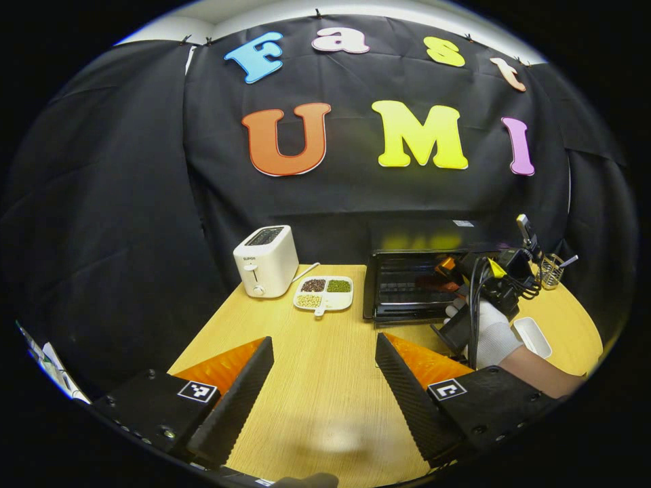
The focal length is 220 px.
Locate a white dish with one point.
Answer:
(533,337)

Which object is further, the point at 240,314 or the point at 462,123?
the point at 462,123

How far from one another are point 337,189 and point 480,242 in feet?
1.561

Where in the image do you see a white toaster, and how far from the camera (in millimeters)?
(265, 261), 496 millimeters

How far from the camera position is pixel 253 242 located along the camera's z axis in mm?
548

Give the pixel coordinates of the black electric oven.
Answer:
(416, 268)

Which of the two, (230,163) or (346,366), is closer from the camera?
(346,366)

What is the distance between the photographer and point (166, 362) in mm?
508

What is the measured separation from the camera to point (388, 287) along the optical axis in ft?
1.574

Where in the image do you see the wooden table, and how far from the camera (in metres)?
(314, 392), 0.282 metres

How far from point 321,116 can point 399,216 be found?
0.471 meters

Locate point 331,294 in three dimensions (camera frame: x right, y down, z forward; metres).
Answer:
(0.015, 0.144, 0.531)

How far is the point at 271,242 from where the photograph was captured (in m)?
0.533

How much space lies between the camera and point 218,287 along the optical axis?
2.548 feet

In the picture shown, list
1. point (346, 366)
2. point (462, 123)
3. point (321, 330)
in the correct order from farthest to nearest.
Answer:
point (462, 123) > point (321, 330) > point (346, 366)

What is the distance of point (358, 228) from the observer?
722 mm

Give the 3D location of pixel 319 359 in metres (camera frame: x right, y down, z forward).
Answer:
(-0.012, 0.249, 0.357)

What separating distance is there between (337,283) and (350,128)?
0.563 meters

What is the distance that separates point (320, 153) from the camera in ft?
2.152

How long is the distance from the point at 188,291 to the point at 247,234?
33.2 cm

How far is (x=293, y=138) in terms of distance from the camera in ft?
2.090

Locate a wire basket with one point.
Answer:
(550, 272)
